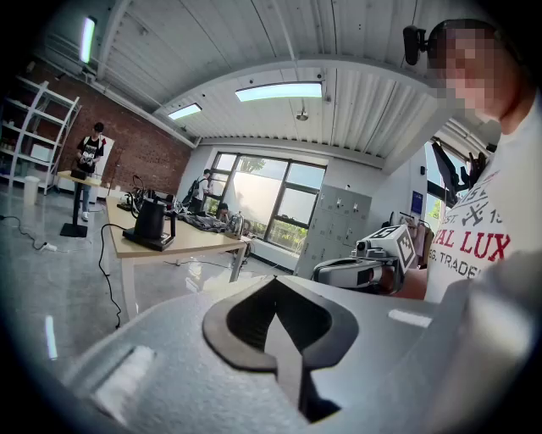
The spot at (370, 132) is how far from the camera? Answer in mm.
1649 millimeters.
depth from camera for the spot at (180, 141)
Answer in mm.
3386 millimeters.
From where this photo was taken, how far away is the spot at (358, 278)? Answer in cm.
14.9 centimeters.
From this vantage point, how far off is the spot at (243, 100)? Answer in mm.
1496 millimeters.
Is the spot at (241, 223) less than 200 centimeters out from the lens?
Yep.
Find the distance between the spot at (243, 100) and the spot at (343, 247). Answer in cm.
277.4 centimeters.
